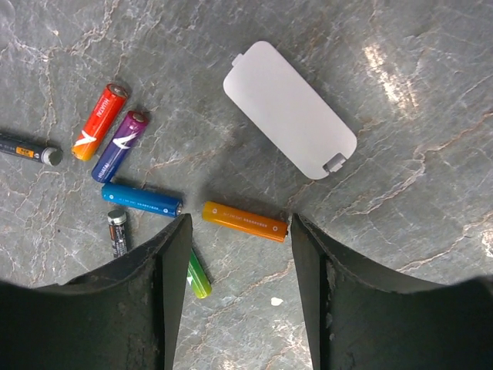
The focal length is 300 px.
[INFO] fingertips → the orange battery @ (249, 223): 0.2 inches
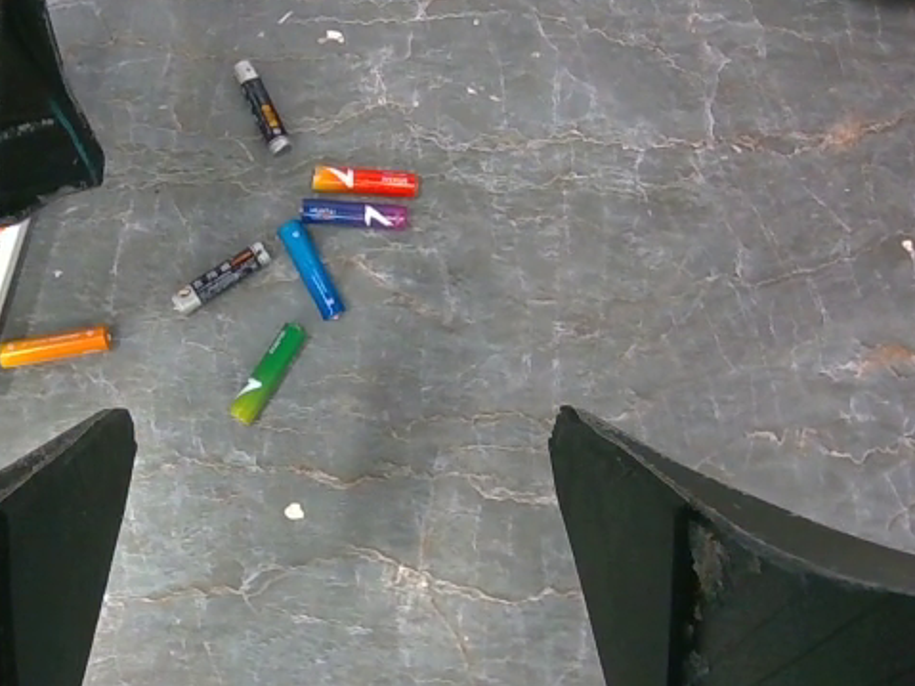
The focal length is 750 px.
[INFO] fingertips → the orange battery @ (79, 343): 6.9 inches
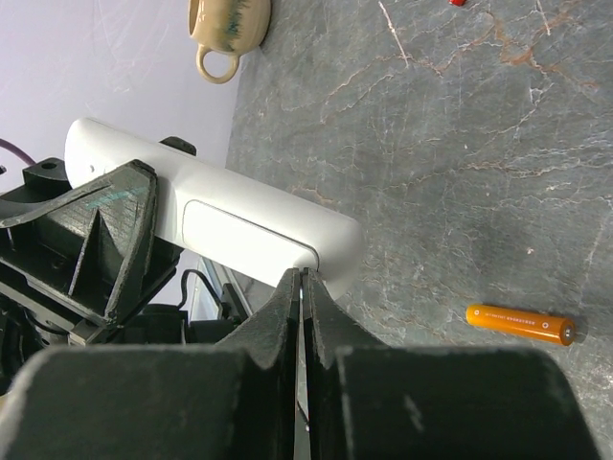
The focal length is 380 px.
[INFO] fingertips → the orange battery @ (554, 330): 3.9 inches
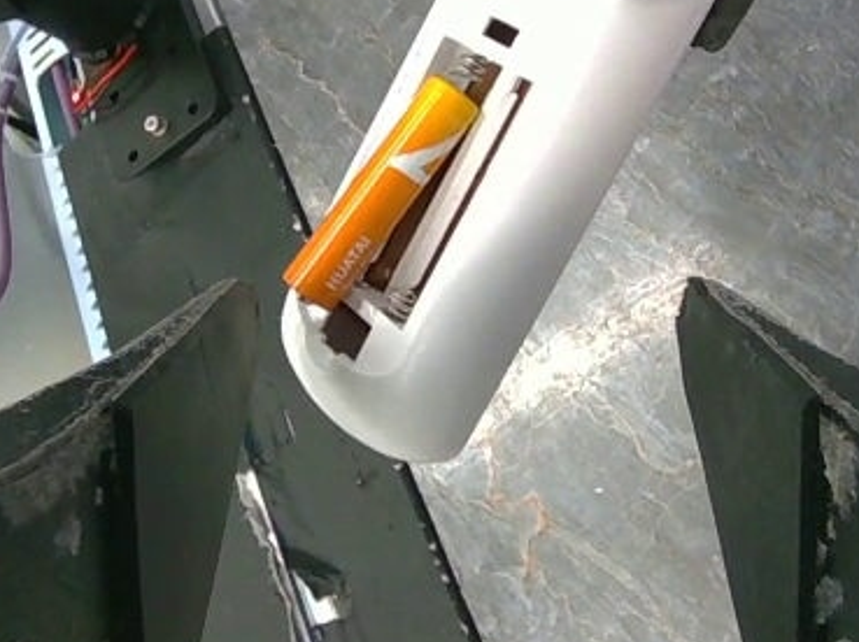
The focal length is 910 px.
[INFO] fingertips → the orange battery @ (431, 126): 1.1 inches
